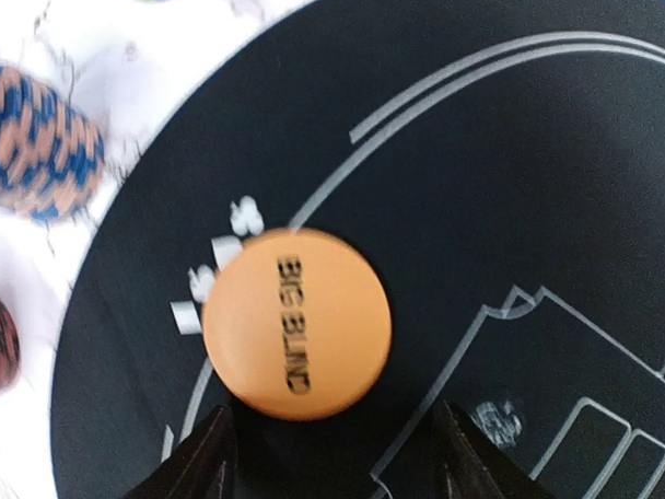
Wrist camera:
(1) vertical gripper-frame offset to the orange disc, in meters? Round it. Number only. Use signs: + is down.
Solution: -0.03
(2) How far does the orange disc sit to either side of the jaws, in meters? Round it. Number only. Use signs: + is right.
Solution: -0.01
